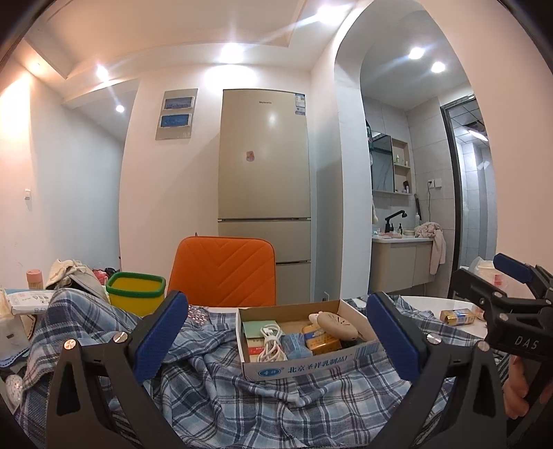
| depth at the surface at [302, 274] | 120.7 cm |
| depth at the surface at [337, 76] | 126.4 cm |
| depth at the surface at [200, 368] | 23.6 cm |
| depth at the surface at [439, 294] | 155.0 cm |
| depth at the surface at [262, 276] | 58.4 cm |
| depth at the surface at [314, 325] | 37.7 cm |
